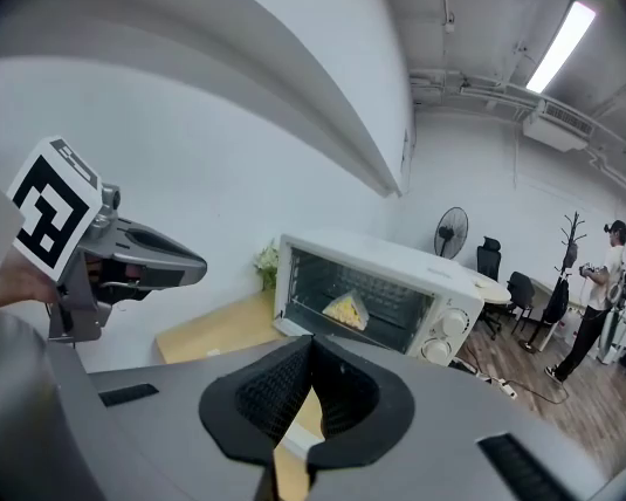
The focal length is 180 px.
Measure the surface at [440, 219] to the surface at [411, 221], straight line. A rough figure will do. ~476 mm
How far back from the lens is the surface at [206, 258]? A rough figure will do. It's roughly 437 mm from the lens.
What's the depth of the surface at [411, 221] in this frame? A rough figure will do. 2717 mm from the camera.
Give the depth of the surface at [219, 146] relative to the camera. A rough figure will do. Somewhere near 378 mm.
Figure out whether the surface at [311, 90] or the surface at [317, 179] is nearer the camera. Going with the surface at [311, 90].
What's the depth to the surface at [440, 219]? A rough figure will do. I'd say 2455 mm.
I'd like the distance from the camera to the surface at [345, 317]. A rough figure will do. 389 mm, roughly.
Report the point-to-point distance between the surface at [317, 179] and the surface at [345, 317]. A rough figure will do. Looks like 638 mm.
